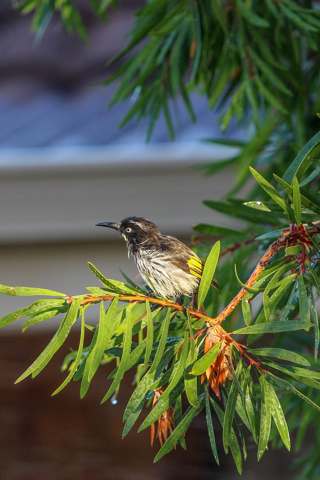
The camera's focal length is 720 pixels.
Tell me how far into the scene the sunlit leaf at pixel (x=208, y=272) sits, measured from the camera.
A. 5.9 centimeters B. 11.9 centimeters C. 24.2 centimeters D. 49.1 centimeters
D

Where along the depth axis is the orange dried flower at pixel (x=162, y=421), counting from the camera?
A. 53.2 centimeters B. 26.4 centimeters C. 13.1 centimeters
A

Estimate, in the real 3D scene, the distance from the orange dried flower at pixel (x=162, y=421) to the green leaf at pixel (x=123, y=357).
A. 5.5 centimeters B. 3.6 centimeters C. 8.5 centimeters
C

